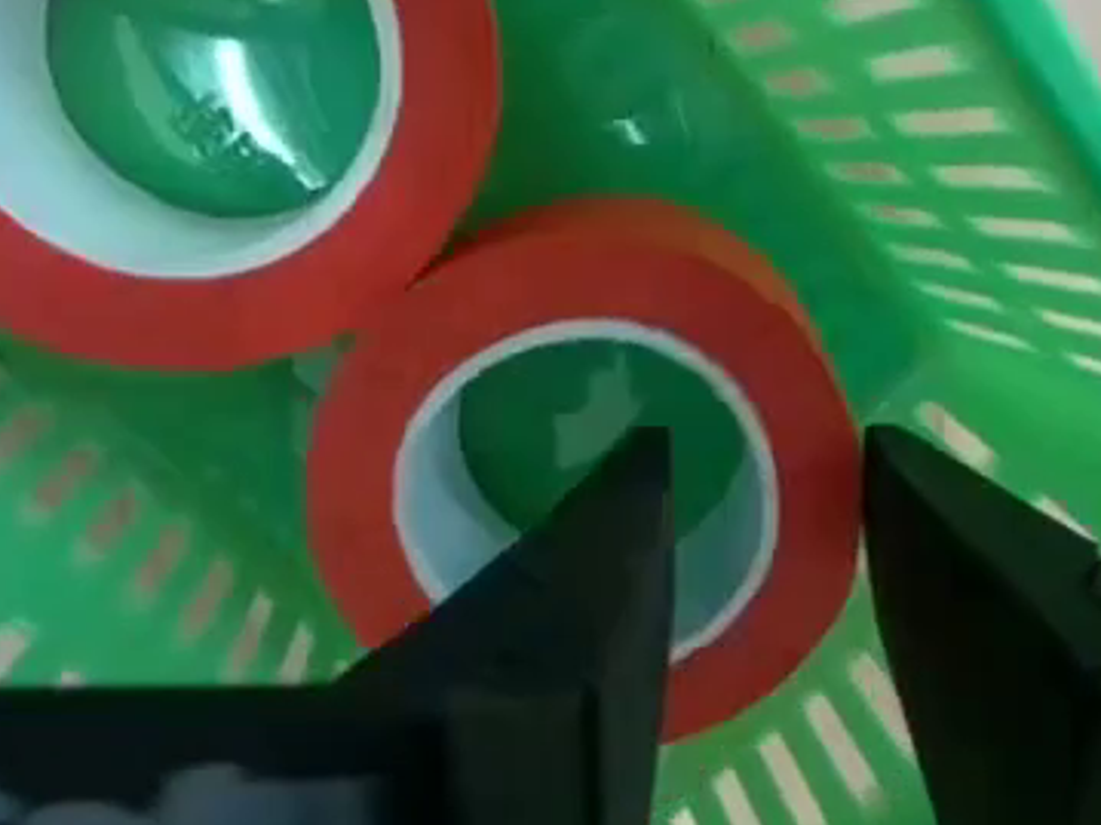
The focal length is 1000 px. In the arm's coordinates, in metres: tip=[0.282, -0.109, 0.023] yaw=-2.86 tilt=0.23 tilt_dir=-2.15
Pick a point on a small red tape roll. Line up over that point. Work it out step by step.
Small red tape roll: pixel (547, 427)
Where the gripper would land: (791, 480)
Gap right in the image: about -0.026 m
Gap up in the image: about -0.003 m
Image right, in the arm's axes = (cos(yaw), sin(yaw)) = (cos(-2.86), sin(-2.86)) = (-0.961, -0.278)
Image up, in the arm's axes = (-sin(yaw), cos(yaw)) = (0.278, -0.961)
Move = gap right * image right + gap up * image up = -0.026 * (-0.961, -0.278) + (-0.003) * (0.278, -0.961) = (0.024, 0.010) m
New position = tip + move = (0.282, -0.109) + (0.024, 0.010) = (0.306, -0.099) m
Distance to move = sqrt(0.024^2 + 0.010^2) = 0.026 m
Lined up before moving (within 0.02 m)? 0.026 >= 0.02, so no
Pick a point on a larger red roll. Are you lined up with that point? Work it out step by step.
Larger red roll: pixel (133, 56)
Where the gripper would land: (791, 480)
Gap right in the image: about -0.072 m
Gap up in the image: about 0.045 m
Image right, in the arm's axes = (cos(yaw), sin(yaw)) = (cos(-2.86), sin(-2.86)) = (-0.961, -0.278)
Image up, in the arm's axes = (-sin(yaw), cos(yaw)) = (0.278, -0.961)
Move = gap right * image right + gap up * image up = -0.072 * (-0.961, -0.278) + 0.045 * (0.278, -0.961) = (0.082, -0.023) m
New position = tip + move = (0.282, -0.109) + (0.082, -0.023) = (0.364, -0.132) m
Distance to move = sqrt(0.082^2 + (-0.023)^2) = 0.085 m
Lined up (within 0.02 m)? 0.085 >= 0.02, so no
